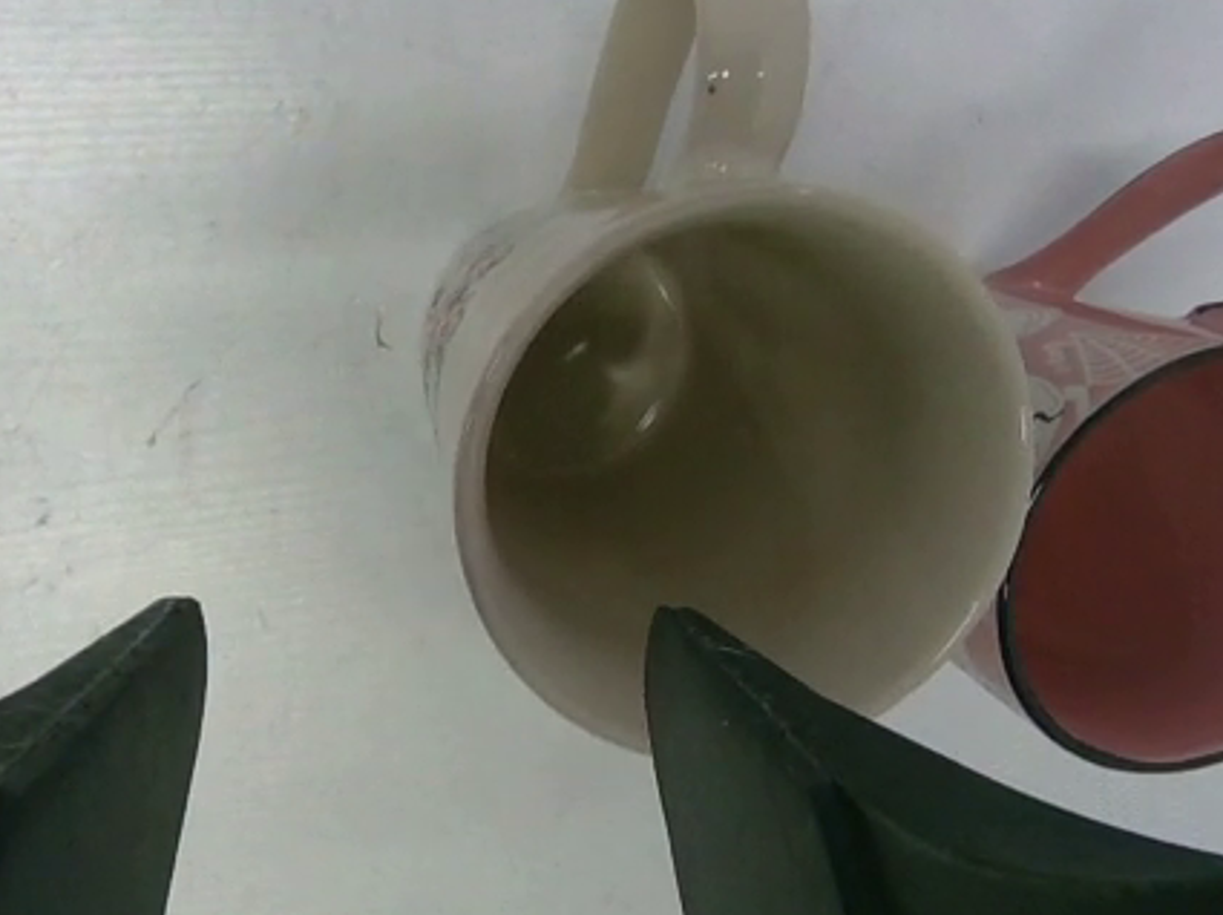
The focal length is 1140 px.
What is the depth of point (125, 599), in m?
0.308
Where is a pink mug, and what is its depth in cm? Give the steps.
Location: (1184, 602)
Opposite edges: (1165, 159), (1165, 766)
Apparent span = 766 - 159 = 607 px
True span ~ 13.2 cm
Depth = focal length * true span / apparent span = 1140 * 13.2 / 607 = 24.8 cm
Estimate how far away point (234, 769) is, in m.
0.326
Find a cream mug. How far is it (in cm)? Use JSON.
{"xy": [723, 392], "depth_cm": 28.5}
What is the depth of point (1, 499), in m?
0.296
